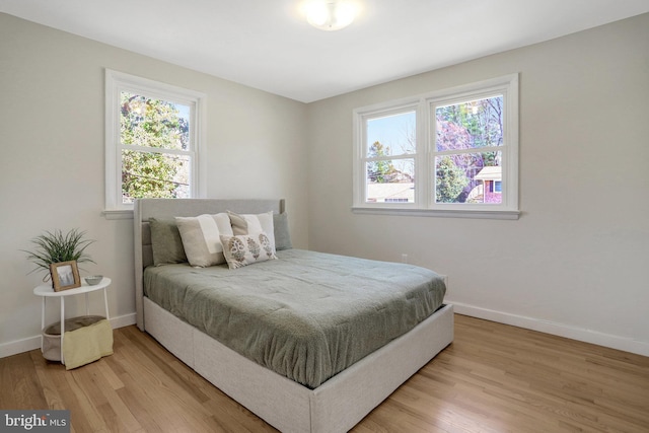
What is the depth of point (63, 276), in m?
2.287
